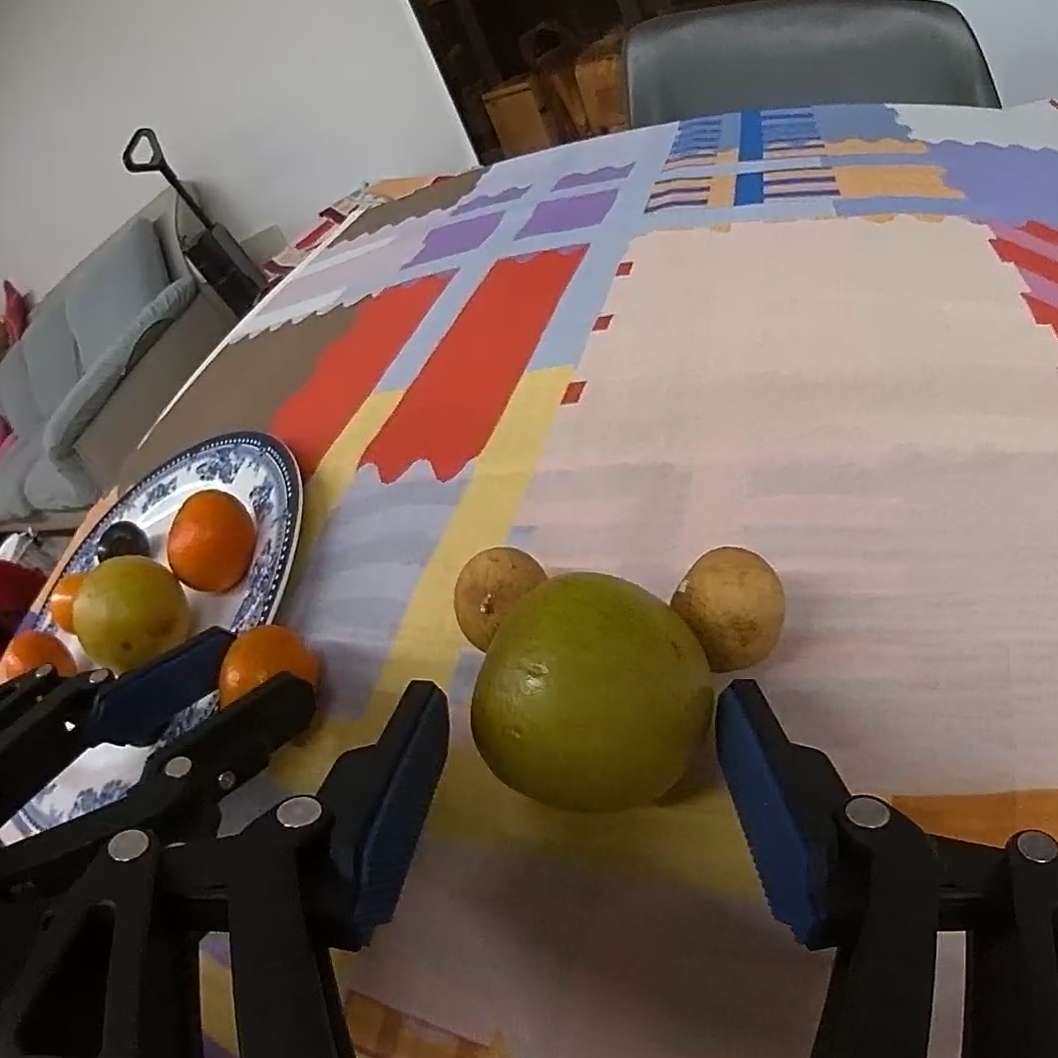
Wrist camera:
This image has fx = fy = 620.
Operator: Before the grasp: does the large green fruit located at [591, 694] fit within a 80 mm grip aperture?
Robot: Yep
Operator: What's the depth to the small brown fruit located at [730, 595] in millimeters? A rough figure will do. Digits only.
Robot: 125
Operator: Which is the more faraway one, the blue-and-white plate or the large green fruit located at [591, 694]?
Robot: blue-and-white plate
